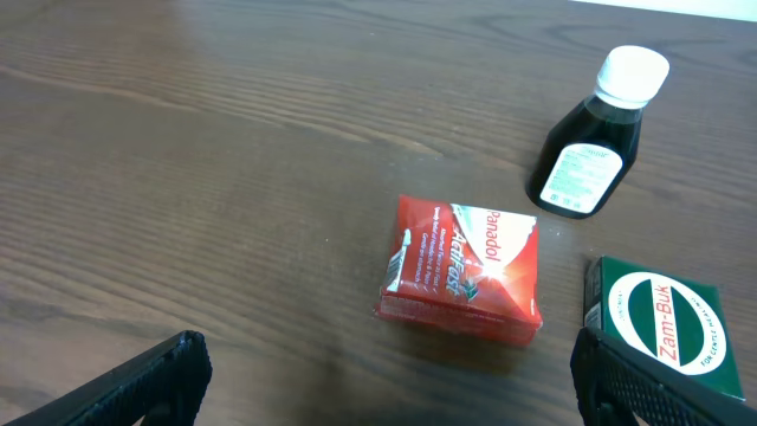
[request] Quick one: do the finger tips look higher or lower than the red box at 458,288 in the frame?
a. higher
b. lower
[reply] b. lower
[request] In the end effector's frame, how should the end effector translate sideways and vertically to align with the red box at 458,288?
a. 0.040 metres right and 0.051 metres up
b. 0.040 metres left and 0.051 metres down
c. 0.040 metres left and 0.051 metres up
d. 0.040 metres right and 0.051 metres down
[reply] d. 0.040 metres right and 0.051 metres down
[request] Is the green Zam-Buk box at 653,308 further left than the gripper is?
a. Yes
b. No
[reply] b. No
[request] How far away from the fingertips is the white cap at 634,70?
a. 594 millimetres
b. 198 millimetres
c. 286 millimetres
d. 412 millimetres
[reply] b. 198 millimetres
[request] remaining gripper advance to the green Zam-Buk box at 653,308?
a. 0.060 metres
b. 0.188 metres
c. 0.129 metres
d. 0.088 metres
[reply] d. 0.088 metres
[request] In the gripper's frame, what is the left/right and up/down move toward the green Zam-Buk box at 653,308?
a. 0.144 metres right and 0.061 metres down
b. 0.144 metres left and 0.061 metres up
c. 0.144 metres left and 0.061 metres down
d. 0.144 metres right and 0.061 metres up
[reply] a. 0.144 metres right and 0.061 metres down
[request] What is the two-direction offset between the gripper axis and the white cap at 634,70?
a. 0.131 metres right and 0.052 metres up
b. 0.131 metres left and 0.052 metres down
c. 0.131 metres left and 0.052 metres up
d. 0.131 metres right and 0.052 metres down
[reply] a. 0.131 metres right and 0.052 metres up
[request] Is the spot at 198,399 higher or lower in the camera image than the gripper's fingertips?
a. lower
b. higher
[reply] a. lower
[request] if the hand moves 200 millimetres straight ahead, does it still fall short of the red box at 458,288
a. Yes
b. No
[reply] b. No
